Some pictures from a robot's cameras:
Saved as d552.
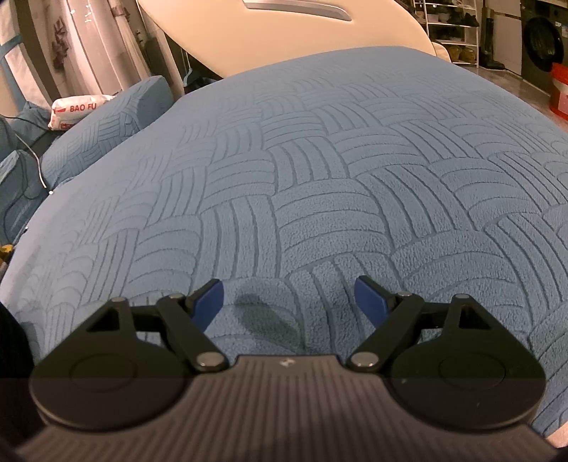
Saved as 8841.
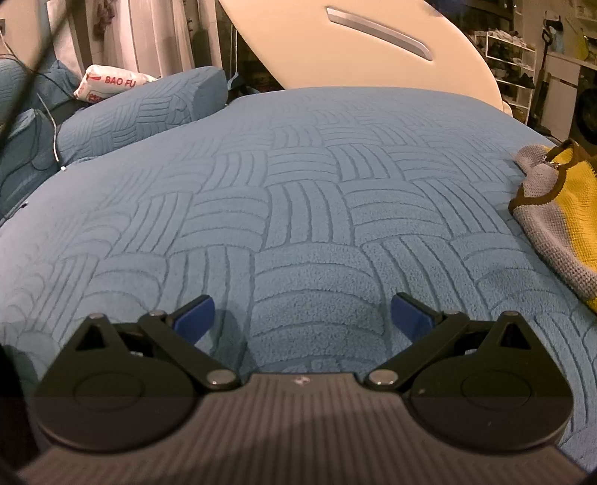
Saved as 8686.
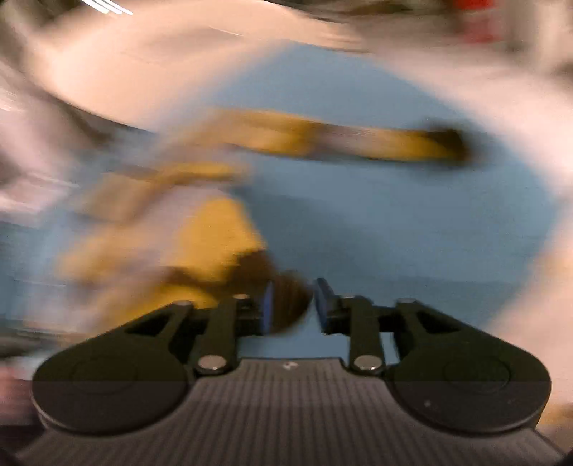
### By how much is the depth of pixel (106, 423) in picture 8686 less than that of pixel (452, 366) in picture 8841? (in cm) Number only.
2.5

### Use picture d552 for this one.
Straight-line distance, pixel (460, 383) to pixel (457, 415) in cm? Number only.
1.0

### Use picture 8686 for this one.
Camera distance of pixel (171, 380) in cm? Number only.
5.0

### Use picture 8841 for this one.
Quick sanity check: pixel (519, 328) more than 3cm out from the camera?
Yes

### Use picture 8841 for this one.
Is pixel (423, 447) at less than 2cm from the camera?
No

